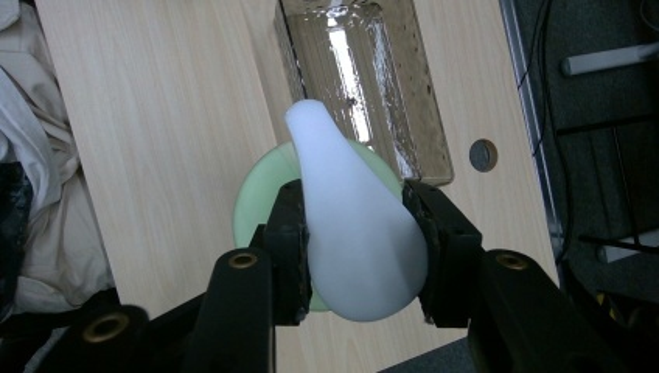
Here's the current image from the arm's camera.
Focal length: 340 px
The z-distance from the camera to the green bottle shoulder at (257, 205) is 15 cm.
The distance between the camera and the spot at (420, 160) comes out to 47 cm.
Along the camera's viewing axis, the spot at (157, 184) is 40 cm out.
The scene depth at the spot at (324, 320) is 44 cm.
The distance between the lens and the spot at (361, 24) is 46 cm.
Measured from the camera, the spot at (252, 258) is 7 cm away.
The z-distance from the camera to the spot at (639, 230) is 134 cm.
